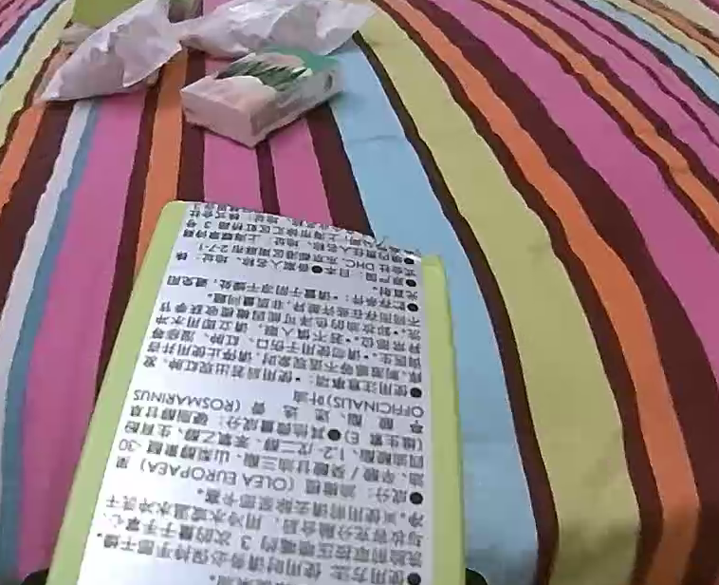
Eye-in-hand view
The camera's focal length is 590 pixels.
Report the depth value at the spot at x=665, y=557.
approx. 158 mm

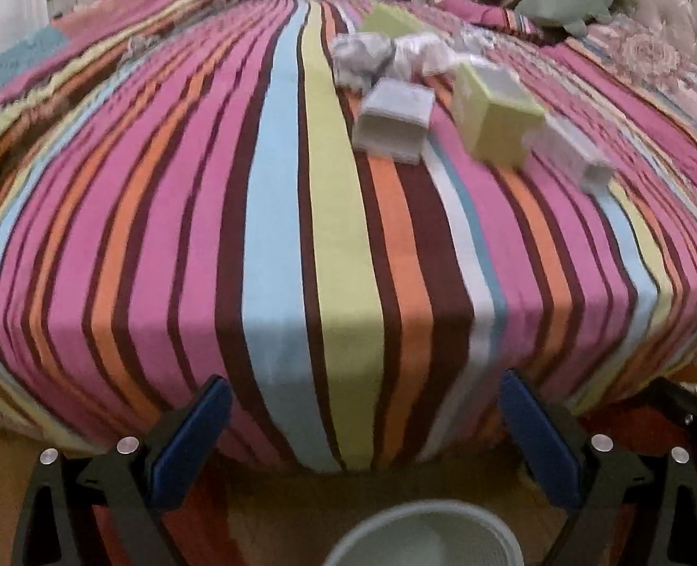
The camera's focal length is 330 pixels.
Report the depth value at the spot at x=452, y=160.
approx. 215 mm

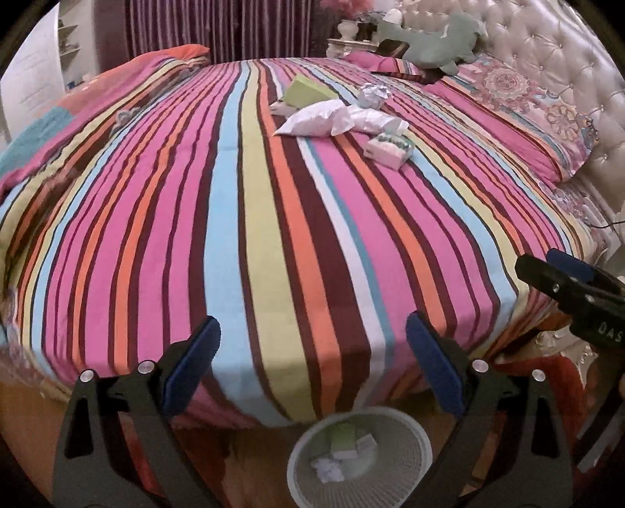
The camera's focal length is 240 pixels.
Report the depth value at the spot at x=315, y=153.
approx. 294 mm

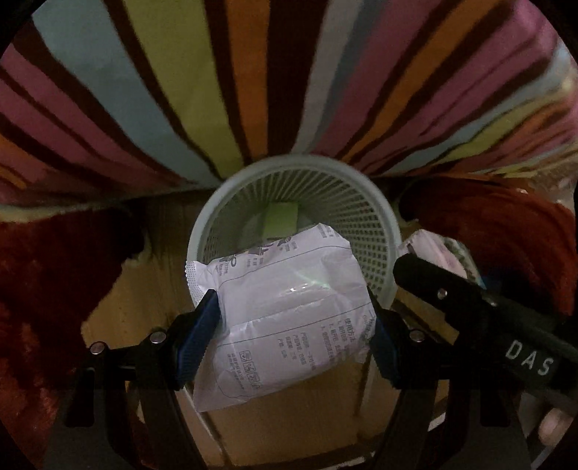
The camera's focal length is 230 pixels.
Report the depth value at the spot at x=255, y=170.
approx. 213 mm

